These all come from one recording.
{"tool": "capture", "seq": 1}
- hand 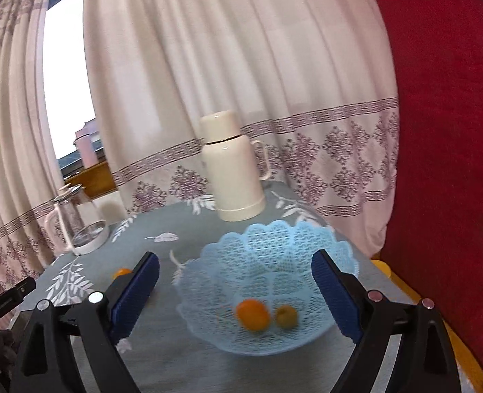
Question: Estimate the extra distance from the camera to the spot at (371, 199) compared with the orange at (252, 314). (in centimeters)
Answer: around 64.4 centimeters

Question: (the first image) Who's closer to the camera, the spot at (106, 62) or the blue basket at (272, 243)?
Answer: the blue basket at (272, 243)

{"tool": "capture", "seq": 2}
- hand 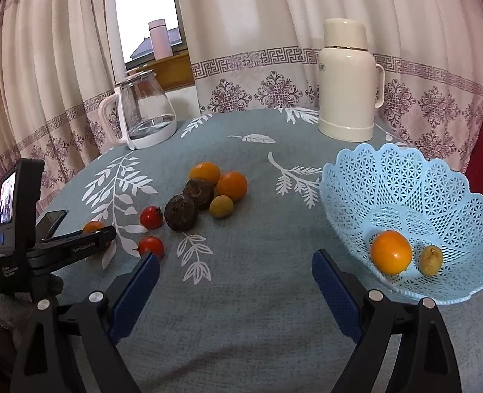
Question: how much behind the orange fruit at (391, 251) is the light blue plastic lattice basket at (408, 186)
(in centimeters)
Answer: around 7.6 centimeters

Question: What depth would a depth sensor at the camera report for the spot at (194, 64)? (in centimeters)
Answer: around 51.0 centimeters

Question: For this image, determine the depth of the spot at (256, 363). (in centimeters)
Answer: around 11.3 centimeters

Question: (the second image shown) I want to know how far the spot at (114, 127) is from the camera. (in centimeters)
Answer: around 64.2 centimeters

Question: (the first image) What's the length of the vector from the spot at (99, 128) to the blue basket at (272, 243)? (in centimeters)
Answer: around 63.7 centimeters

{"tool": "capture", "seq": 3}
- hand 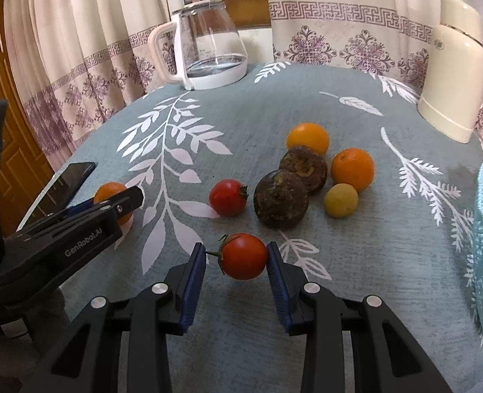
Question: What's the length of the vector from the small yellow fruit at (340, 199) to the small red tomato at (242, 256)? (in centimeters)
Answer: around 8.6 centimeters

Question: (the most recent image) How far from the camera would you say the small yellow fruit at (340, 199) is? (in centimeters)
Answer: around 14.4 centimeters

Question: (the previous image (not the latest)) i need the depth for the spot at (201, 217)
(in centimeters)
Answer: around 25.3 centimeters

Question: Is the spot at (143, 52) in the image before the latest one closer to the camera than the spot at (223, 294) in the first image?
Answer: no

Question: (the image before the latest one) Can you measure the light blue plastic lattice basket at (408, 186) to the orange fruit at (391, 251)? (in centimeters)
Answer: around 13.5 centimeters

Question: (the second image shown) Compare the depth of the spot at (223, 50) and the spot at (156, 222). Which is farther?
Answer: the spot at (223, 50)

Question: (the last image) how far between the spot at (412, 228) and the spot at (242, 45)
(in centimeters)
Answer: around 44.3 centimeters

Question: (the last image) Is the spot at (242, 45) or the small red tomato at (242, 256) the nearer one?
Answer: the small red tomato at (242, 256)

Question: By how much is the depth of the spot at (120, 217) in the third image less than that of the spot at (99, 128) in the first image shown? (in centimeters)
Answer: 41.4 centimeters

